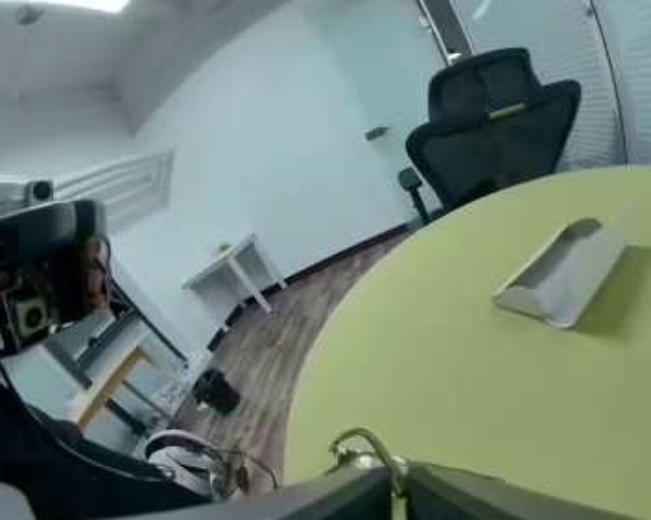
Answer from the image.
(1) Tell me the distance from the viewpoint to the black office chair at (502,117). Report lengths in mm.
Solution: approx. 594mm
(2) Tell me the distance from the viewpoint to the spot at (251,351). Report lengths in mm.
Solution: approx. 2438mm
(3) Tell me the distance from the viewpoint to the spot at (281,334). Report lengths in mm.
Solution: approx. 2383mm
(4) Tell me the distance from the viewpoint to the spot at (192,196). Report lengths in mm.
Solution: approx. 3220mm
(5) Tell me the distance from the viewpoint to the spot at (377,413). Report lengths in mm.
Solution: approx. 222mm
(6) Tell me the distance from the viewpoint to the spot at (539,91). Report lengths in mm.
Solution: approx. 547mm
